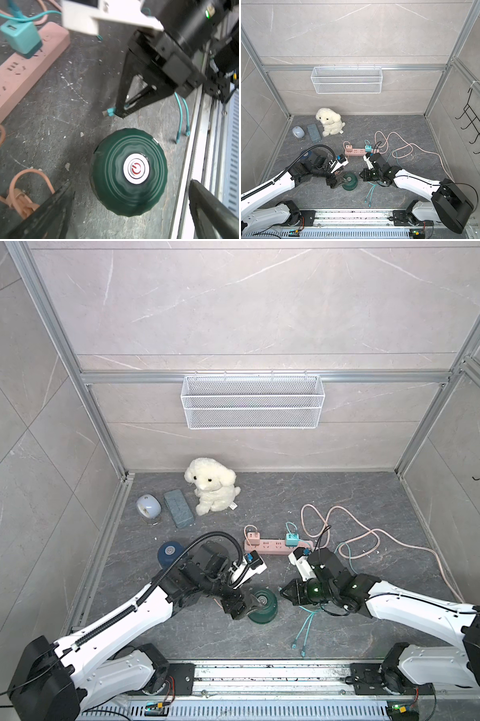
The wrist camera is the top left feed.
i need the depth for the green grinder seen at (128, 171)
Answer in a sentence. -> It's roughly 4.8 inches from the lens.
For my lab report, what is the width of the green grinder seen at (128, 171)? Tell me briefly. -> roughly 3.0 inches
